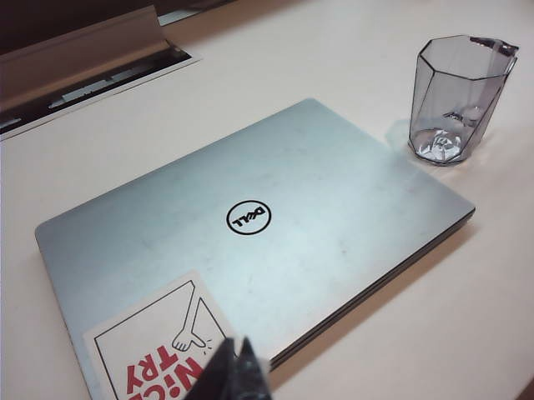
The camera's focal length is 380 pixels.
Right now, the laptop is 234 millimeters from the gripper tips.
Measured at the fingertips, my distance to the cup is 313 millimeters.
